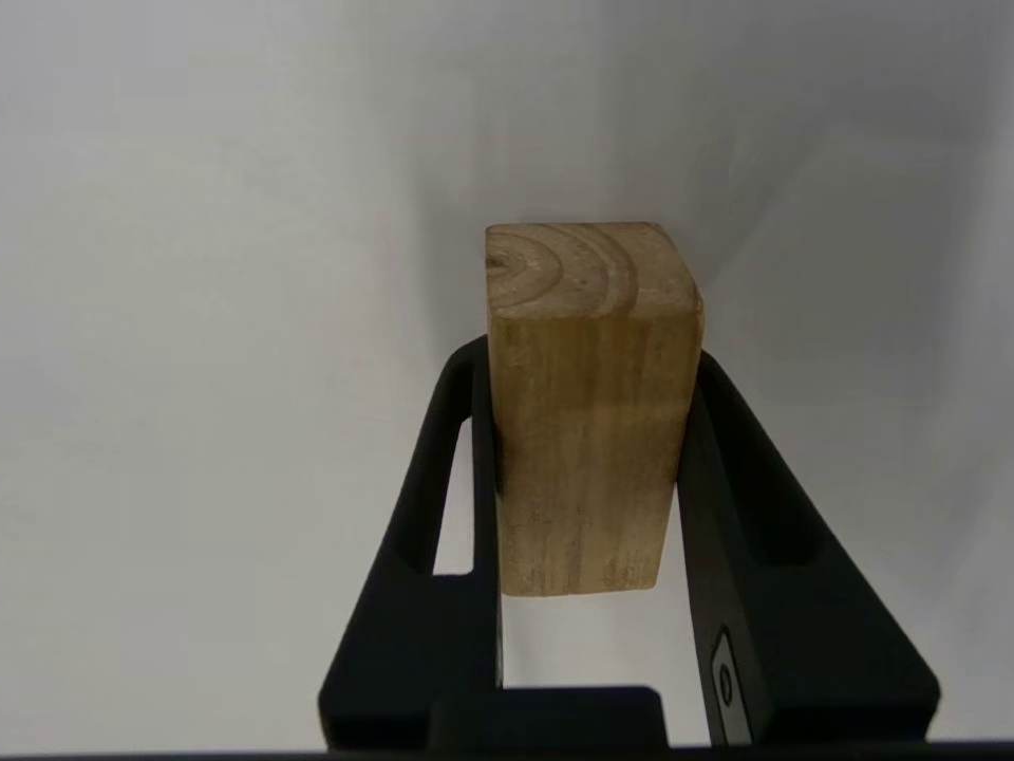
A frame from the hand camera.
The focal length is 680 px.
(1) Across, is the light-wood block bigger than 5 cm? Reply YES or NO.
Solution: NO
(2) How long is it, the light-wood block?
Solution: 6.3 cm
(3) What's the camera's distance to the light-wood block?
Solution: 9.8 cm
